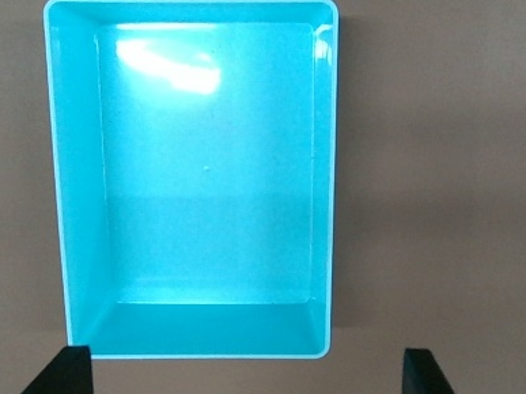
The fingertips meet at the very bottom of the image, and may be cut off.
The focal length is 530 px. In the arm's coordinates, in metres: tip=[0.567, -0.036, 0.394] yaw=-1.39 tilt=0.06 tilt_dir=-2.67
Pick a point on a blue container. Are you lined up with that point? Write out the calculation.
Blue container: at (192, 106)
Where the gripper would land: (263, 182)
Error right in the image ≈ -0.072 m
Error up in the image ≈ 0.081 m
Image right, in the arm's axes = (cos(yaw), sin(yaw)) = (cos(-1.39), sin(-1.39)) = (0.180, -0.984)
Image up, in the arm's axes = (-sin(yaw), cos(yaw)) = (0.984, 0.180)
Move = error right · image right + error up · image up = -0.072 · (0.180, -0.984) + 0.081 · (0.984, 0.180) = (0.067, 0.085) m
Goal = tip + move = (0.567, -0.036) + (0.067, 0.085) = (0.634, 0.049) m
Length of the move = √(0.067² + 0.085²) = 0.108 m
Lined up (within 0.02 m)? 0.108 ≥ 0.02, so no
